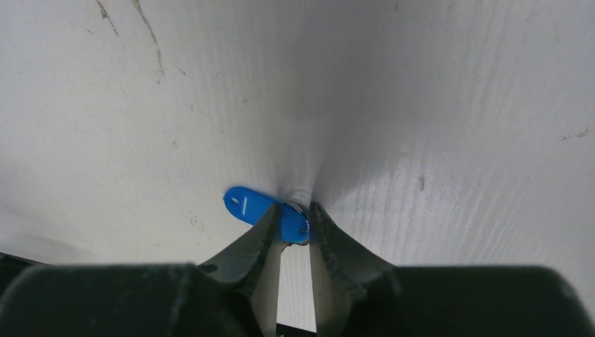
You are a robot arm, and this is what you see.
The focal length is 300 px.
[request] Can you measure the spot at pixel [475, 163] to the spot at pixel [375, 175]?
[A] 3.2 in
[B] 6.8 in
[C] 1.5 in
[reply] C
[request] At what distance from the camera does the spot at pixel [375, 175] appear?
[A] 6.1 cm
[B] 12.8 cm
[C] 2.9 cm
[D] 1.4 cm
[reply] B
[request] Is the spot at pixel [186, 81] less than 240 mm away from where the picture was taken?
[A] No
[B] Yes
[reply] B
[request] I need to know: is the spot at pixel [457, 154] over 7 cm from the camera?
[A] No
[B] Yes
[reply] B
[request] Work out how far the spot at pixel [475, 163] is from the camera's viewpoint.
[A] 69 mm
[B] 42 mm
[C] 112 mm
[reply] C
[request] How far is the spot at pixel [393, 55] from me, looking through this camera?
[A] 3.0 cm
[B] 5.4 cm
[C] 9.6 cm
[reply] C
